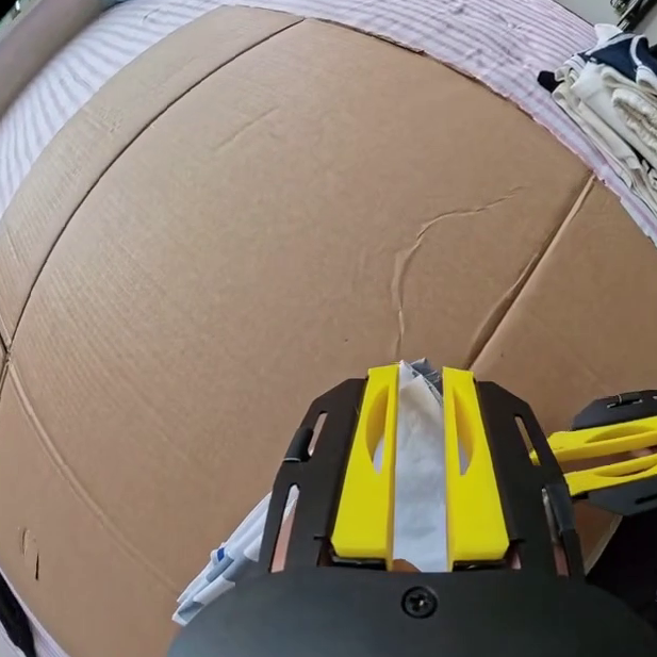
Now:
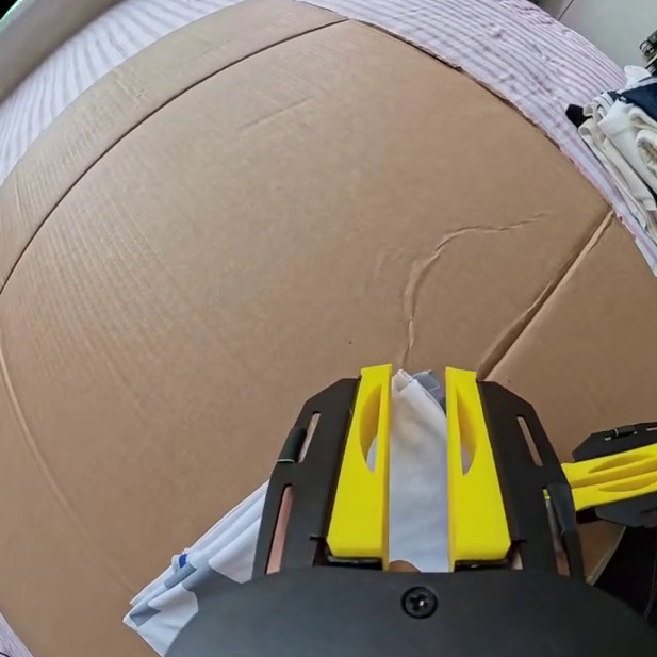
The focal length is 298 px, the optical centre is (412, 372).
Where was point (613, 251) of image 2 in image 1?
[598, 215]
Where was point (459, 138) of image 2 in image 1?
[429, 124]
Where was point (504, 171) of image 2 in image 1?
[477, 150]
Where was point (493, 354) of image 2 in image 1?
[483, 332]
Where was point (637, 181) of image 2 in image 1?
[617, 141]
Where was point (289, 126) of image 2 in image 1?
[261, 138]
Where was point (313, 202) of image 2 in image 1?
[295, 211]
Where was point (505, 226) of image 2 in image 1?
[483, 205]
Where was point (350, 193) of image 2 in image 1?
[329, 196]
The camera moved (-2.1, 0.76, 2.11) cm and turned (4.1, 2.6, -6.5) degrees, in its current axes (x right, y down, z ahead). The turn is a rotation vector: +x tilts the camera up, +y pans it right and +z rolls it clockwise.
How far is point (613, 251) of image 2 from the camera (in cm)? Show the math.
Same point in image 1: (598, 215)
Lens distortion: too large to triangulate
Depth by eye ~ 40.9 cm
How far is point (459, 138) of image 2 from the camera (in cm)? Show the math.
Same point in image 1: (429, 124)
Lens distortion: too large to triangulate
Depth by eye ~ 35.9 cm
